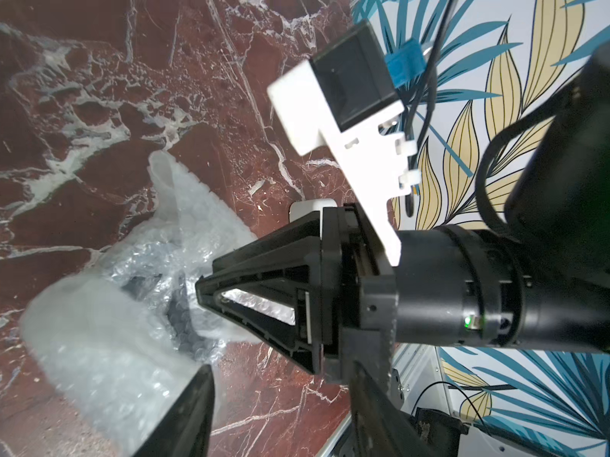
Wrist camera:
<question>distance camera the point at <112, 228></question>
<answer>Approx. 21.6 cm</answer>
<question>What's the range from the camera to the point at <434, 197>?</question>
<answer>Approx. 61.0 cm</answer>
<question>what is distance of the point at <123, 236> to the camera</question>
<answer>Approx. 22.1 cm</answer>
<question>Looking at this photo, would you say the point at <88, 102> is nearer to the camera than the point at <358, 149>?</question>
<answer>Nope</answer>
<question>How much distance separates the camera from the point at <382, 243>?</question>
<answer>Approx. 12.1 cm</answer>
<question>What distance is there between the point at <382, 243> and the point at <275, 106>?</question>
<answer>Approx. 7.3 cm</answer>
<question>what is distance of the point at <275, 106> to the camera</question>
<answer>Approx. 10.7 cm</answer>
